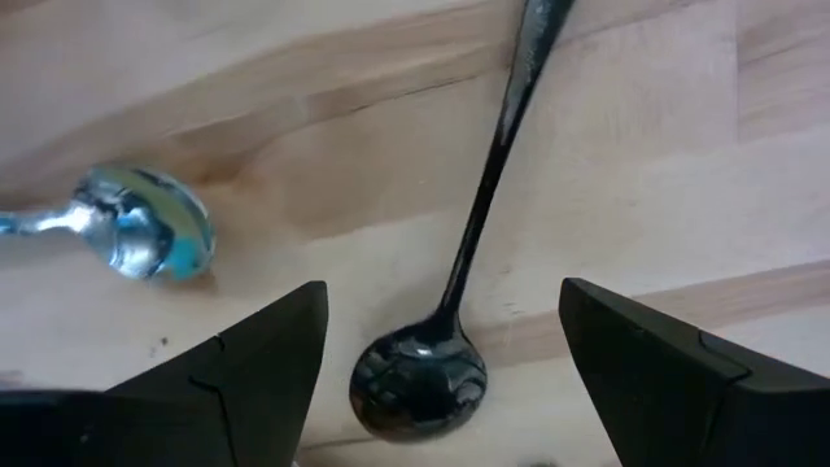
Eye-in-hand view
Cropping in from just one edge, from which edge, top or bottom, would the metal spoon at x=134, y=212 survive longer than the thin dark handle at x=542, y=20? top
Reading the image from left to right, which do you come to first, the thin dark handle at x=542, y=20 or the metal spoon at x=134, y=212? the metal spoon
Turn the picture a quarter turn clockwise: would the thin dark handle at x=542, y=20 be below or above the metal spoon at x=134, y=212? below
